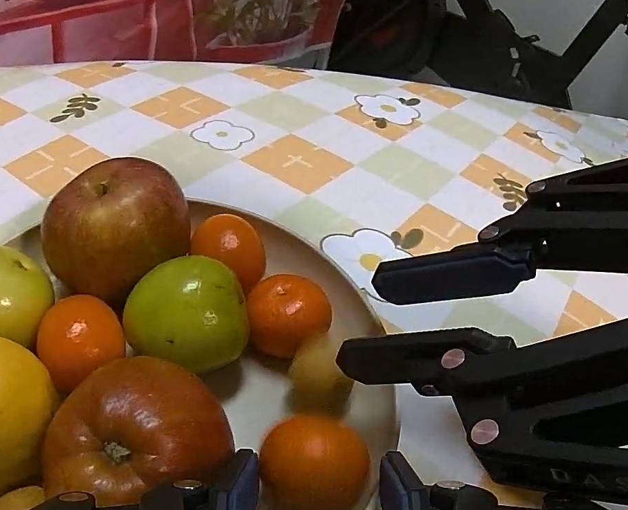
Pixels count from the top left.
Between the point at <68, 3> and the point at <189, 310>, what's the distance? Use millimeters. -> 747 mm
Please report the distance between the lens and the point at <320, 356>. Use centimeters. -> 18.5 cm
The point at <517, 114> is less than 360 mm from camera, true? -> no
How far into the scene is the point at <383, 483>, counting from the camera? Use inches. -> 5.0 in
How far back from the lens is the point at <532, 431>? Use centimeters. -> 10.5 cm
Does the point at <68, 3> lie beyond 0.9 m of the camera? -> no
